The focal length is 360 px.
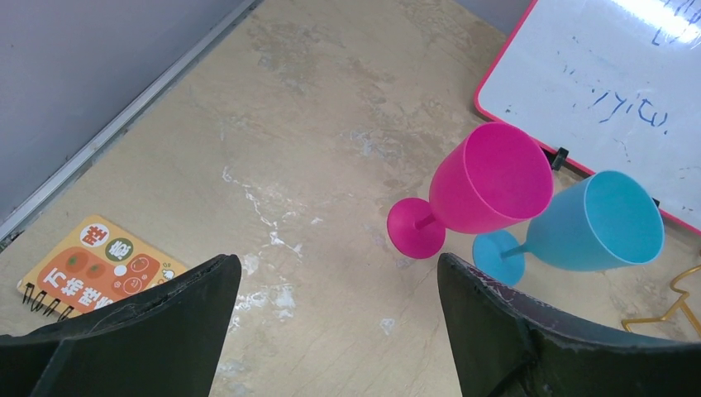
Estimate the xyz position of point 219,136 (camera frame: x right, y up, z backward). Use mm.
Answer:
(-151, 72, -393)

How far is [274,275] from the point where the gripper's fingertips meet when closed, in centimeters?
22.8

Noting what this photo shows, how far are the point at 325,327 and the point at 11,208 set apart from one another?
322mm

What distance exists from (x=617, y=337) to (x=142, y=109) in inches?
17.94

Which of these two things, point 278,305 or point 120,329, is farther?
point 278,305

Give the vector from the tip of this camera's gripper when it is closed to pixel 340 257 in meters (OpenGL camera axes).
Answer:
(-0.008, -0.035, -0.235)

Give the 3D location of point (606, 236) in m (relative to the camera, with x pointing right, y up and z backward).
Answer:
(0.239, -0.033, -0.335)

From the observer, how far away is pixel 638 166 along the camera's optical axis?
485 mm

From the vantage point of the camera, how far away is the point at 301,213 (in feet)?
1.273

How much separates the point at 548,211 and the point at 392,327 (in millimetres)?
192

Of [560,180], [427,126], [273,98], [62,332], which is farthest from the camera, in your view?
[560,180]

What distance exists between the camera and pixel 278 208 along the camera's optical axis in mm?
384

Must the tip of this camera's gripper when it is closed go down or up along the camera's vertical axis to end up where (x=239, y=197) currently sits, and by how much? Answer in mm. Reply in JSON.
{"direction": "up", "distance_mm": 30}

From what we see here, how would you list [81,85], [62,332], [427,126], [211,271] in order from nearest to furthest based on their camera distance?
1. [62,332]
2. [211,271]
3. [81,85]
4. [427,126]

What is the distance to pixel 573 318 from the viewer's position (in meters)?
0.081

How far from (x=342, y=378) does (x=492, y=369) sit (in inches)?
11.23

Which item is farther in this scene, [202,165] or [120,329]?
[202,165]

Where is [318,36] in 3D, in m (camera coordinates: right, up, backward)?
(-0.051, 0.225, -0.483)

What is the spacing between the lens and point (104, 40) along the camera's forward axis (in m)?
0.340

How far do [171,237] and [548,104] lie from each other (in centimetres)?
48.5

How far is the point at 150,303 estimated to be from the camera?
8.9 centimetres

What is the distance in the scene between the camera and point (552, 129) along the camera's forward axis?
48.4 centimetres

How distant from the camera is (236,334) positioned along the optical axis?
0.330m

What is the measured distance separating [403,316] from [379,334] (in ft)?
0.109

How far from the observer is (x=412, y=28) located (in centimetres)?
53.9

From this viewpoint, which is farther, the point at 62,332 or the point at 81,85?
the point at 81,85

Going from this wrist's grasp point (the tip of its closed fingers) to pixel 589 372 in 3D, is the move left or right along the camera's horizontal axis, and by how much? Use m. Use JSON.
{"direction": "right", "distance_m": 0.044}
